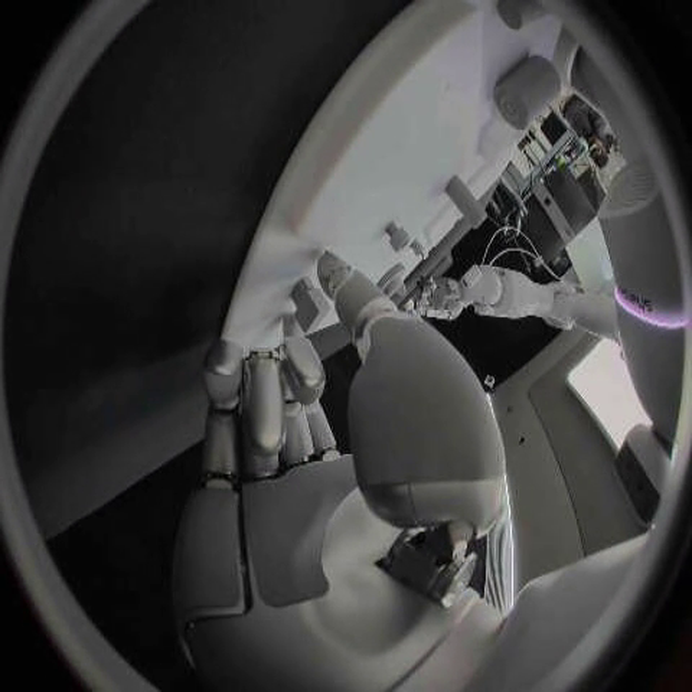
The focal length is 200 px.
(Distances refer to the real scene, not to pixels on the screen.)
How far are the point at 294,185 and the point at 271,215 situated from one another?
0.02 m

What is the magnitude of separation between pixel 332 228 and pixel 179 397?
0.15 m

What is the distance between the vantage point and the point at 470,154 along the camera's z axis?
108 millimetres

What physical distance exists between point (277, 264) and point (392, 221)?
0.08 metres

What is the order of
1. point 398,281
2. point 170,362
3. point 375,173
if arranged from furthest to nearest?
point 398,281 → point 170,362 → point 375,173

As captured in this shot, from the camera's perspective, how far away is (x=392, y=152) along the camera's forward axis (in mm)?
65

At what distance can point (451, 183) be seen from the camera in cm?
12.1

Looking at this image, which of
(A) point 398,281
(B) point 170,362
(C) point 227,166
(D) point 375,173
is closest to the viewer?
(C) point 227,166

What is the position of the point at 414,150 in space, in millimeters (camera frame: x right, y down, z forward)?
(35, -75, 72)

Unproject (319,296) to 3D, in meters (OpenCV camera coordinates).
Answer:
(-0.015, -0.027, 0.132)

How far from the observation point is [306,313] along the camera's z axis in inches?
5.03

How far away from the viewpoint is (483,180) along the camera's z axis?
206 millimetres

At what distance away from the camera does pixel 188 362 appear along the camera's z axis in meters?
0.10

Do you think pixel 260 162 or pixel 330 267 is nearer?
pixel 260 162

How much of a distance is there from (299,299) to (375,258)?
9.9cm

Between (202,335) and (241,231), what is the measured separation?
0.196 feet

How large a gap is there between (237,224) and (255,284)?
3.3 centimetres

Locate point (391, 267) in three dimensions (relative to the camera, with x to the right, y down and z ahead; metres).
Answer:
(0.071, -0.087, 0.261)

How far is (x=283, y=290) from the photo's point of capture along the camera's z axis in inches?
4.85

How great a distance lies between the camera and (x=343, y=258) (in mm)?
143

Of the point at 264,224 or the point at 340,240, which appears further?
the point at 340,240

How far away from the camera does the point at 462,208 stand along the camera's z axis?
126mm

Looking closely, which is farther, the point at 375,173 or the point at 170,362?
the point at 170,362
